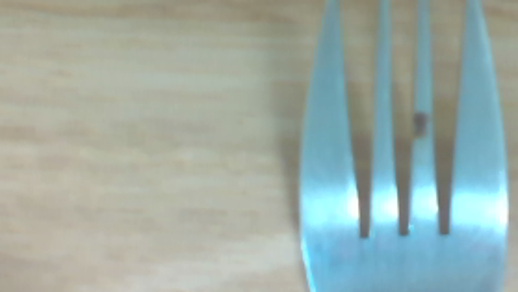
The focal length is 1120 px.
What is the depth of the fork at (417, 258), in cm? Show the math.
Actual span ≈ 3.0 cm
Opposite edges: (303, 258), (505, 258)
Span in pixels = 505 - 303 = 202 px
Distance = focal length * actual span / span in pixels = 1120 * 3.0 / 202 = 16.6 cm
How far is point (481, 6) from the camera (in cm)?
16.8
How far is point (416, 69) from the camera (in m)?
0.168
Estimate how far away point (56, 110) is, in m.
0.169
